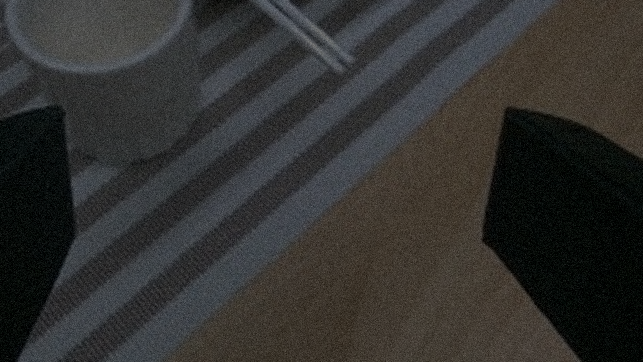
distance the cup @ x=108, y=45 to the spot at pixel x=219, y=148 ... 6.4 centimetres
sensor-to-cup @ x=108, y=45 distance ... 23.8 centimetres
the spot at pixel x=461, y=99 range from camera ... 27.6 centimetres
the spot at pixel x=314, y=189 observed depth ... 24.8 centimetres
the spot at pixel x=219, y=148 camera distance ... 25.1 centimetres
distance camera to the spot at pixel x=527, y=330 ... 23.2 centimetres
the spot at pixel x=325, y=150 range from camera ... 25.6 centimetres
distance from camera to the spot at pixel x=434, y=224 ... 24.7 centimetres
